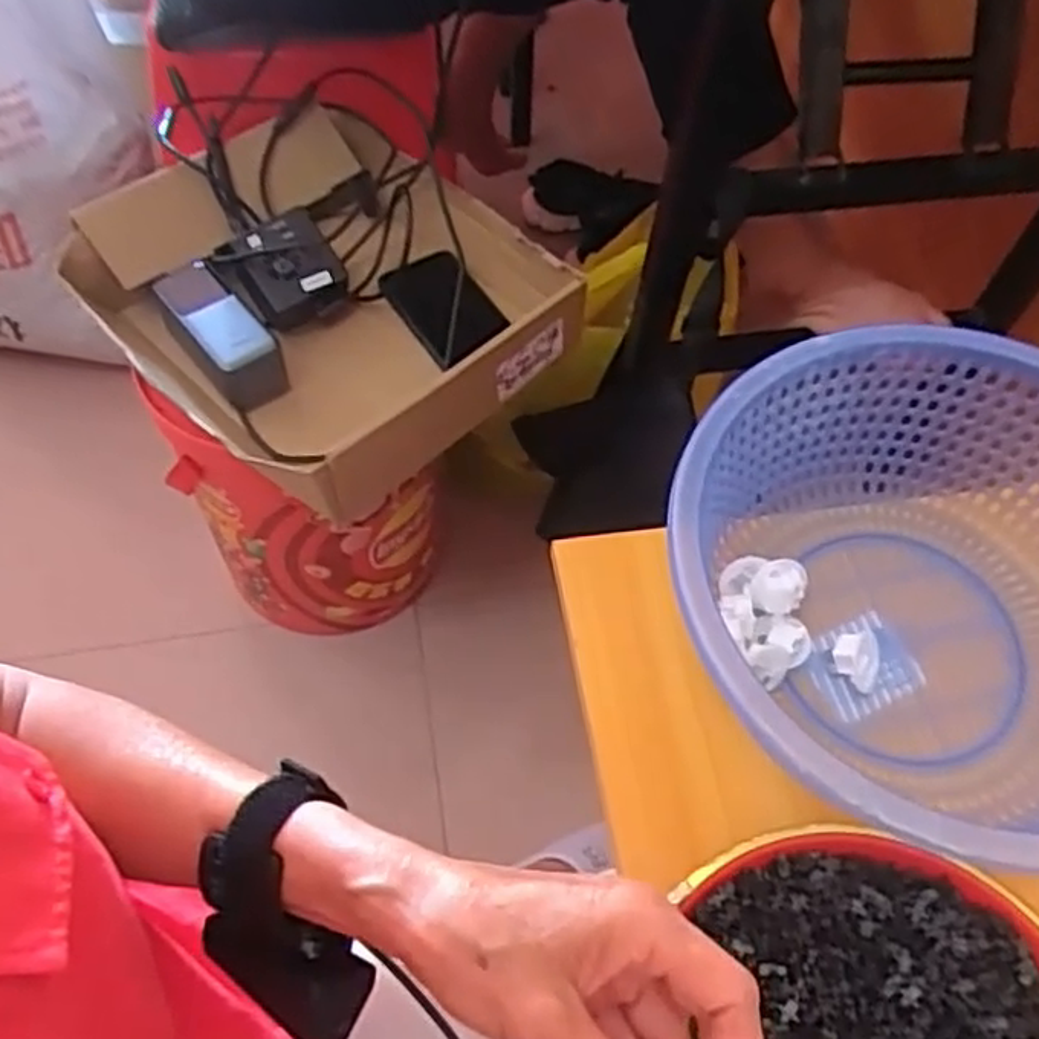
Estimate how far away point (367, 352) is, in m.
0.771
